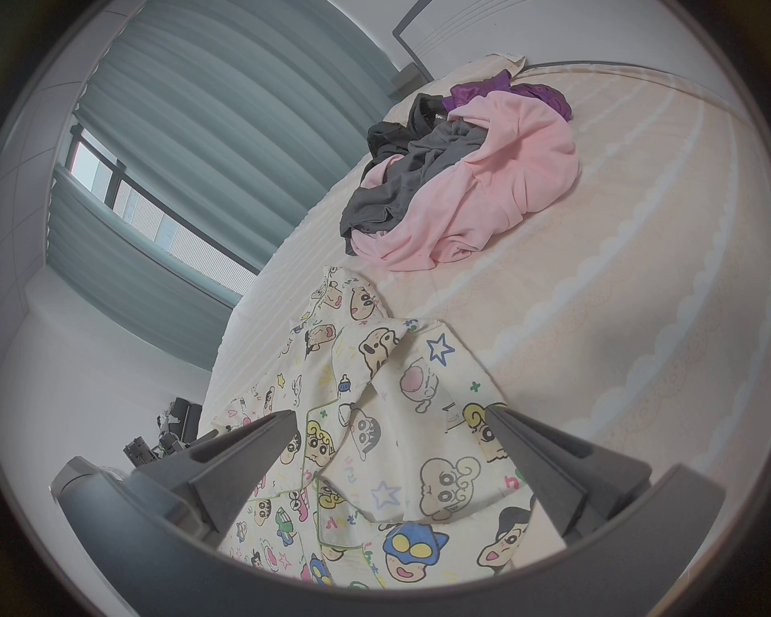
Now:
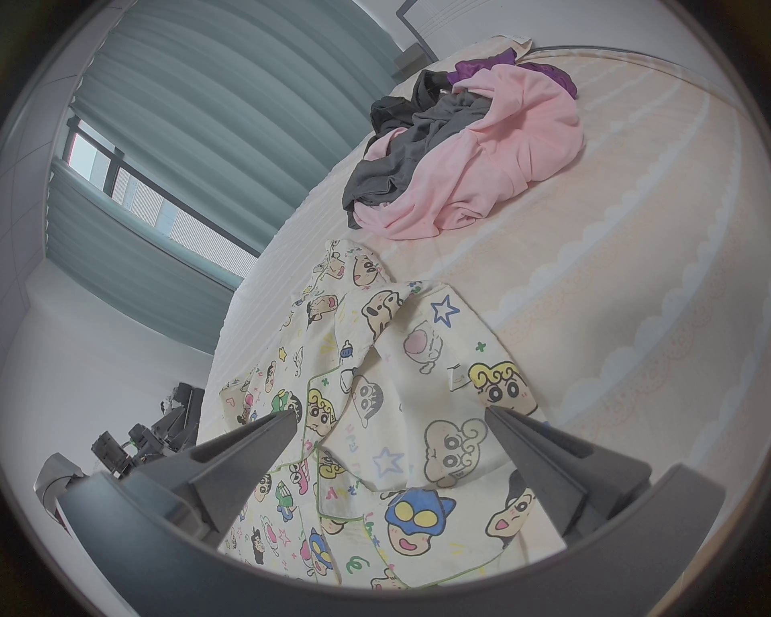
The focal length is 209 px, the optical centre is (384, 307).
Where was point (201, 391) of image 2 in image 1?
[198, 407]
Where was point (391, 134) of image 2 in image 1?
[388, 162]
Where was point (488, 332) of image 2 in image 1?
[482, 372]
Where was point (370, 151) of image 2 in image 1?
[367, 178]
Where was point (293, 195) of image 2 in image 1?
[292, 213]
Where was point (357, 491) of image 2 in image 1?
[356, 521]
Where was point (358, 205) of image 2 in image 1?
[355, 232]
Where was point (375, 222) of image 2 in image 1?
[372, 251]
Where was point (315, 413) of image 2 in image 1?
[313, 444]
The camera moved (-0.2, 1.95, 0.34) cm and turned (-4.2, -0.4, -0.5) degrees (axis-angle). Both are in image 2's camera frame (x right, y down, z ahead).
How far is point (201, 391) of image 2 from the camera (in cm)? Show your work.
Match in image 1: (198, 407)
Lens distortion: too large to triangulate
Depth ≈ 169.4 cm
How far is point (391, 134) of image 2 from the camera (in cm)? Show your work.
Match in image 1: (388, 162)
Lens distortion: too large to triangulate
Depth ≈ 27.4 cm
